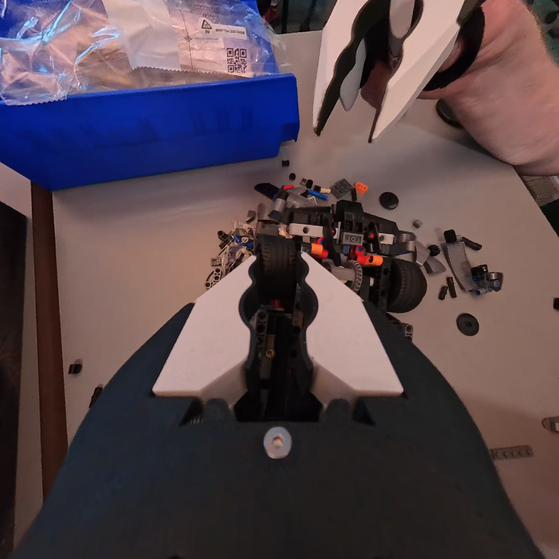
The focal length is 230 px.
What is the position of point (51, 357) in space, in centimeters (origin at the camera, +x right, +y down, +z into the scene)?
(-21.0, 7.2, 21.6)

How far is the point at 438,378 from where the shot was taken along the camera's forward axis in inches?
2.59

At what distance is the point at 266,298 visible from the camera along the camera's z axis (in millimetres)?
150

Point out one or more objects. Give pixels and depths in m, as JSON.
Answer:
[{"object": "blue bin", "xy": [151, 127], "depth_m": 0.214}, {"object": "partly built black lego car", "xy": [348, 239], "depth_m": 0.169}]

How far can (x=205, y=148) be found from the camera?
0.256 metres

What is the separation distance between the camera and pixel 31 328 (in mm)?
221

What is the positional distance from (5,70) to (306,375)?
0.252m

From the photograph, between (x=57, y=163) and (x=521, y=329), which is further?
(x=521, y=329)

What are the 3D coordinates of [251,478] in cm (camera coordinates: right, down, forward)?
(-0.5, 3.7, 4.4)

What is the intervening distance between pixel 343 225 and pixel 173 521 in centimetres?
16.6

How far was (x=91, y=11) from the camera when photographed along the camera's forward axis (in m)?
0.165

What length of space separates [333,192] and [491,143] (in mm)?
217

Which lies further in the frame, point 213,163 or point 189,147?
point 213,163

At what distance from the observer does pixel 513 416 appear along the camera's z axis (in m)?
0.235

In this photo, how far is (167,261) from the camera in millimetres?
250

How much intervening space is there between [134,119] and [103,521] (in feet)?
0.856

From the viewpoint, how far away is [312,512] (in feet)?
0.132

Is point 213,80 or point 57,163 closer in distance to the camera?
point 213,80
